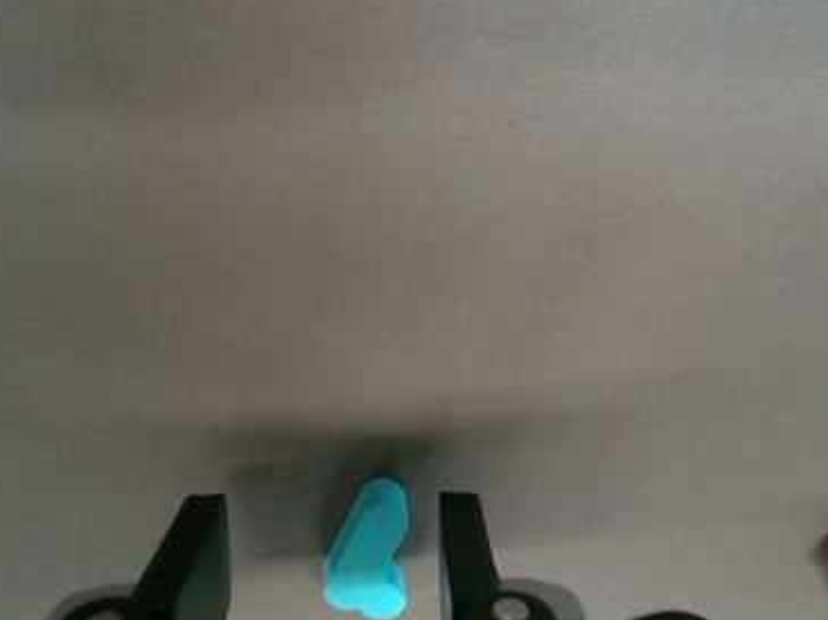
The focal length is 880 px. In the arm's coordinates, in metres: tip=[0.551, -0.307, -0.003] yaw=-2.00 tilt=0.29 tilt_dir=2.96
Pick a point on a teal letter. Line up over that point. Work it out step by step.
Teal letter: at (368, 551)
Spot straight below the gripper: (333, 545)
Gap right in the image ~ 0.006 m
Gap up in the image ~ 0.003 m
Image right, in the arm's axes = (cos(yaw), sin(yaw)) = (cos(-2.00), sin(-2.00)) = (-0.416, -0.909)
Image up, in the arm's axes = (-sin(yaw), cos(yaw)) = (0.909, -0.416)
Move = gap right * image right + gap up * image up = 0.006 * (-0.416, -0.909) + 0.003 * (0.909, -0.416) = (0.000, -0.007) m
New position = tip + move = (0.551, -0.307) + (0.000, -0.007) = (0.551, -0.314) m
Length of the move = sqrt(0.000**2 + (-0.007)**2) = 0.007 m
Lined up already (within 0.02 m)? 0.007 < 0.02, so yes
